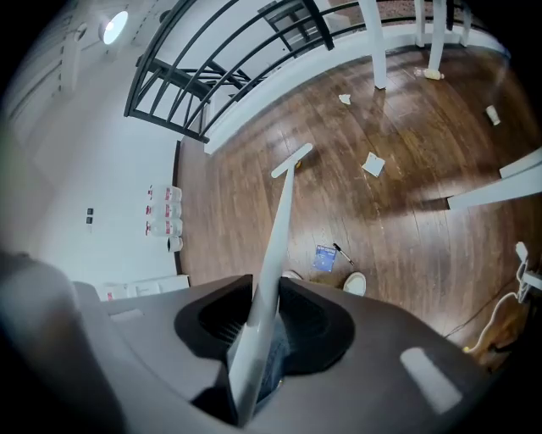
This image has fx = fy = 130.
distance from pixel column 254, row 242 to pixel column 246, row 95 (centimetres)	129
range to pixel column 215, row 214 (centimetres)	119
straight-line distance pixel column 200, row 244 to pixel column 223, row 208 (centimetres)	61
